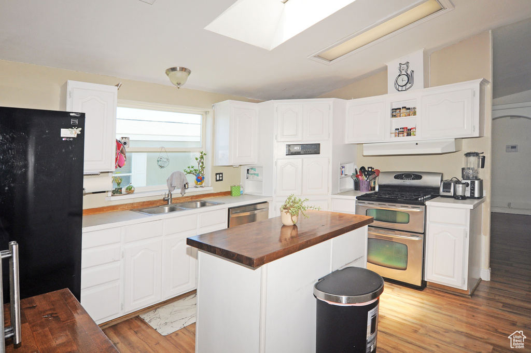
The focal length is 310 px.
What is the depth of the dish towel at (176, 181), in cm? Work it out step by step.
Endpoints: (181, 171), (181, 195)
Real size ≈ 27.3 cm
Size in the image = 195 - 171 = 24 px
Depth = focal length × real size / size in the image = 310 × 27.3 / 24 = 352.6 cm
